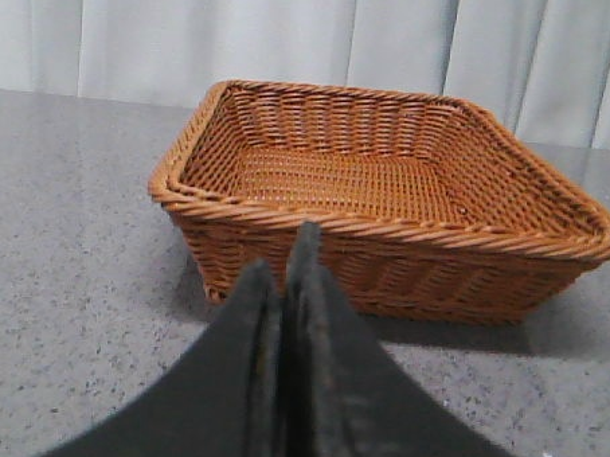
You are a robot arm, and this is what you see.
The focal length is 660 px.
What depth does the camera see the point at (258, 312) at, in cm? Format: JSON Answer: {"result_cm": 10.0}
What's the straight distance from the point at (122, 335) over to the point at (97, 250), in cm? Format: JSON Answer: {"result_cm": 9.7}
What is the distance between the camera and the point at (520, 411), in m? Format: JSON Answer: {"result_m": 0.302}
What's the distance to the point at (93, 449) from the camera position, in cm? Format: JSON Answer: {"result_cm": 6.5}
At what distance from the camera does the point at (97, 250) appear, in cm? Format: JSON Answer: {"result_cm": 40.3}
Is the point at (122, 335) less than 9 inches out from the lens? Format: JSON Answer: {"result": false}
